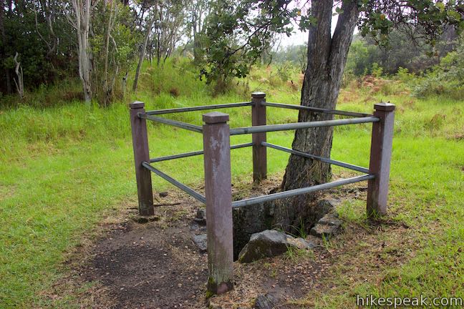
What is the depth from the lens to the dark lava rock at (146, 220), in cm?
394.3
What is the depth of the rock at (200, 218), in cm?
402.0
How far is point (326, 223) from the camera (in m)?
3.21
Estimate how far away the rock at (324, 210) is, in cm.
374.0
